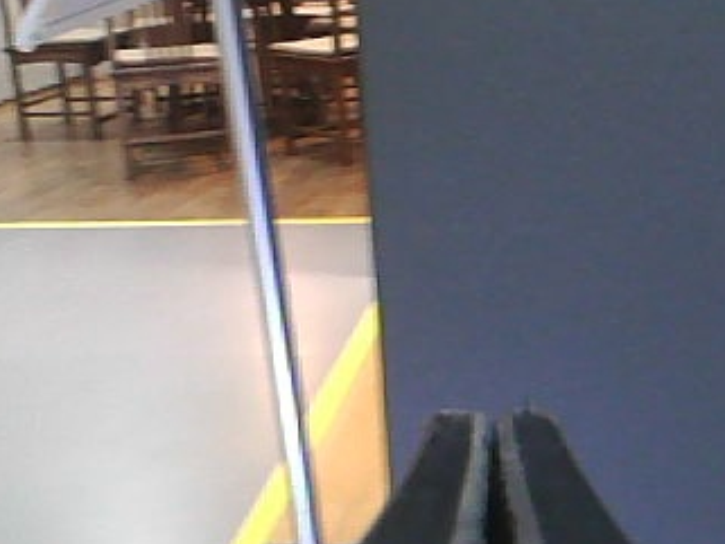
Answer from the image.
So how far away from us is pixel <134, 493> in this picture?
85.1 in
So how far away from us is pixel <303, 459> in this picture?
40.7 in
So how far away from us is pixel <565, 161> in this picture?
21.3 in
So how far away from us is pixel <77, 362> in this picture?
110.6 in
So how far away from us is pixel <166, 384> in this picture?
102.7 in
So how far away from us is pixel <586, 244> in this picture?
21.8 in
